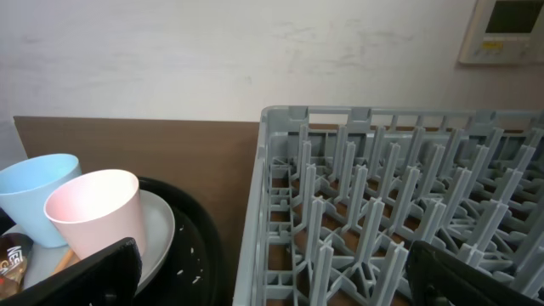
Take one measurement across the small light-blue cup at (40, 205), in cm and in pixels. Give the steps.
Physical span ≈ 9.6 cm
Edge pixels: (40, 156), (40, 244)
Span in pixels = 244 - 156 = 88 px
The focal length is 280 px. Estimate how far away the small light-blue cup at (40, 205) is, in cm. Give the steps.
Distance from the camera = focal length · physical span / span in pixels = 280 · 9.6 / 88 = 30.5 cm
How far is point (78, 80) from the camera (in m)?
0.61
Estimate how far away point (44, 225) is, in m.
0.28
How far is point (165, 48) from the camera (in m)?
0.57
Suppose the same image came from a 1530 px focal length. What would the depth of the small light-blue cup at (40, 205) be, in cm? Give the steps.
Distance from the camera = focal length · physical span / span in pixels = 1530 · 9.6 / 88 = 166.9 cm
